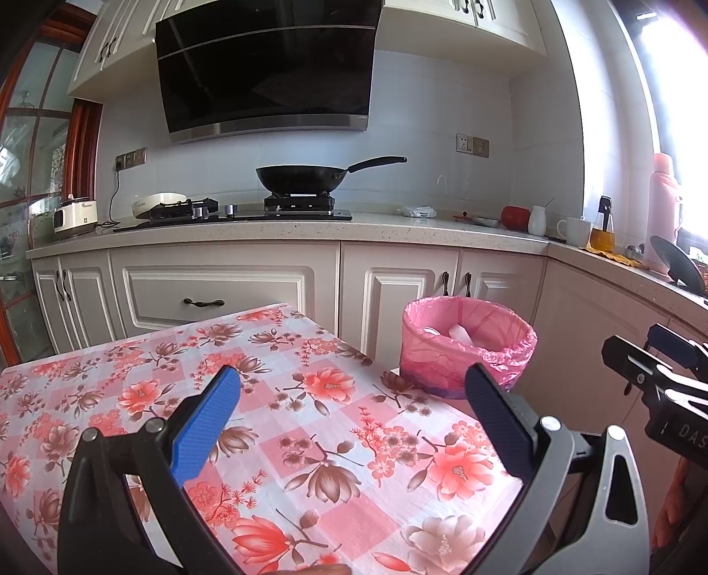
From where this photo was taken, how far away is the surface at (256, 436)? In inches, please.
10.6

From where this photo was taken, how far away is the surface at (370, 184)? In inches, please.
43.7

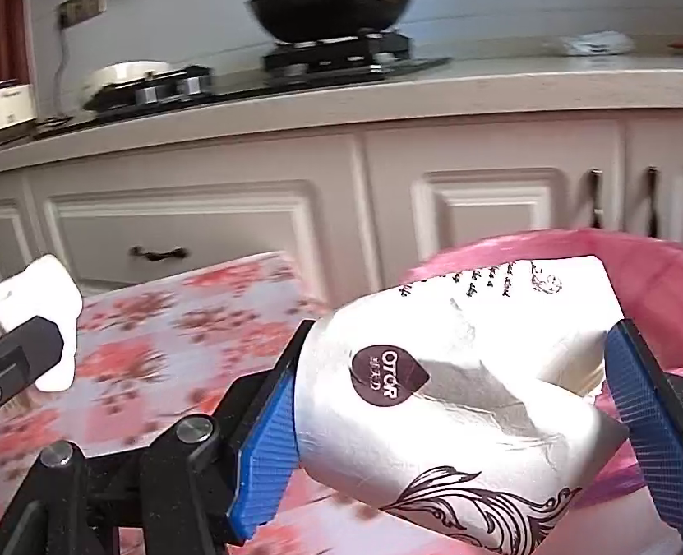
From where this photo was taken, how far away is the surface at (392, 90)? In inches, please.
19.7

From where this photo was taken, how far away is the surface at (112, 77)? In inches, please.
40.7

